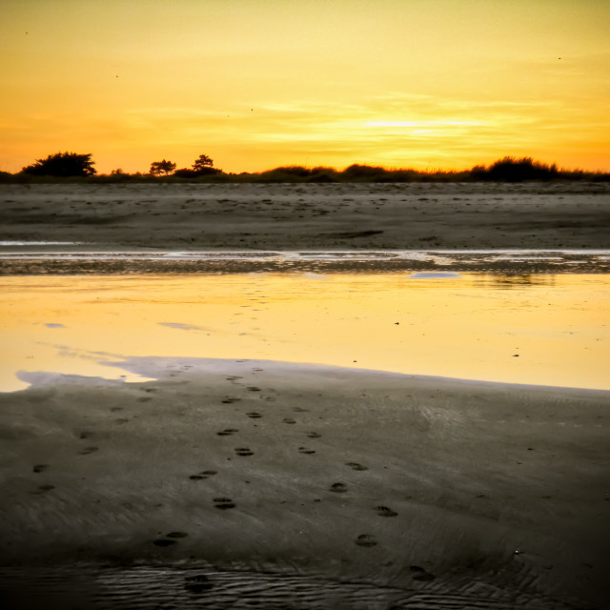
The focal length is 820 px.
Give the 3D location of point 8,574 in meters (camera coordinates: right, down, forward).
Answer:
(-0.99, 0.90, 2.74)

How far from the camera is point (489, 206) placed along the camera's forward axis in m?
25.7

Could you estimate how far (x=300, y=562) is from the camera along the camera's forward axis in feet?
9.25

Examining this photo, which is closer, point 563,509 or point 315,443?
point 563,509

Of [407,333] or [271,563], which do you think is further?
[407,333]

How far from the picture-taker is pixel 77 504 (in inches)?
129

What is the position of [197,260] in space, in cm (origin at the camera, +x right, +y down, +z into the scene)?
(-206, -85, 1577)

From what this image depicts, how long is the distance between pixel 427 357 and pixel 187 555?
3.60 metres

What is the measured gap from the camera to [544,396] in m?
5.00

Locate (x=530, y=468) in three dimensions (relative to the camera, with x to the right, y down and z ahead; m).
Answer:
(1.02, 0.74, 3.70)

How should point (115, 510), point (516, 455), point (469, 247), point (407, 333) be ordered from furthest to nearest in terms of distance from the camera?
point (469, 247), point (407, 333), point (516, 455), point (115, 510)

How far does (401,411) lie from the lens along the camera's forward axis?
463 centimetres

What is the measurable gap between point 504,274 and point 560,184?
23.8m

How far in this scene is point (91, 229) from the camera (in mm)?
22312

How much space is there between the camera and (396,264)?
1477cm

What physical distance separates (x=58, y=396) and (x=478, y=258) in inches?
486

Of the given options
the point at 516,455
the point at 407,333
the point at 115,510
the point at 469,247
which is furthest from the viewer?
the point at 469,247

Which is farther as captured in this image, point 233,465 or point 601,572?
point 233,465

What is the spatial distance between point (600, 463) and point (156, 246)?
1676 cm

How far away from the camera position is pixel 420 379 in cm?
544

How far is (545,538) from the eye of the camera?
9.86 ft

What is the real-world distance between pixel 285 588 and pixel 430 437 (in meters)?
1.66

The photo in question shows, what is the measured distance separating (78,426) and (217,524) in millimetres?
1496
